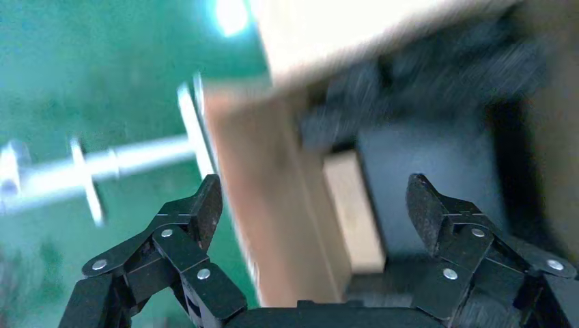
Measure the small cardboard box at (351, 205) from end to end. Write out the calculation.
Actual span: about 18.8 cm
Opposite edges: (338, 153), (370, 273)
Span in pixels = sqrt((370 - 338)^2 + (273 - 153)^2) = 124 px
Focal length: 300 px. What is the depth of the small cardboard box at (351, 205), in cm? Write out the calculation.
Distance = focal length * actual span / span in pixels = 300 * 18.8 / 124 = 45.5 cm
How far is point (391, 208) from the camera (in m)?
0.444
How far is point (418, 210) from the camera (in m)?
0.149
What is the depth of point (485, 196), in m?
0.389
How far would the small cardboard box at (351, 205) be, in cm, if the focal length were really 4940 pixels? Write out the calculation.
Distance = focal length * actual span / span in pixels = 4940 * 18.8 / 124 = 749.0 cm
